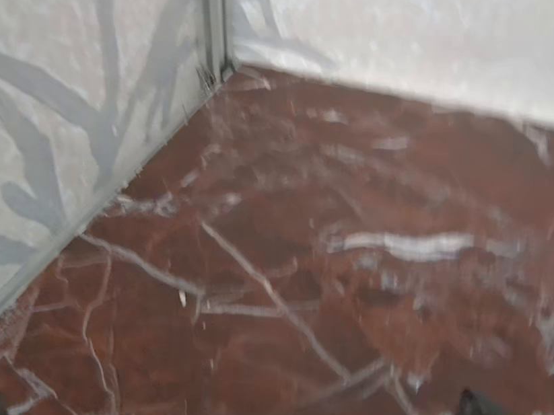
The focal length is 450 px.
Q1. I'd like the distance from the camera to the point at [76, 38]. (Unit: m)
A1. 0.348 m

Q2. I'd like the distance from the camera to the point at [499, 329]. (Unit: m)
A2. 0.285 m

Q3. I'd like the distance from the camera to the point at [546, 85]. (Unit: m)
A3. 0.451 m

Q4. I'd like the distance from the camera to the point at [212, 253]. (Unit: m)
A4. 0.313 m

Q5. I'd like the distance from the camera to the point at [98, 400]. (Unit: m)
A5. 0.242 m

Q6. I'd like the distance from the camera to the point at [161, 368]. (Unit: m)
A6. 0.256 m

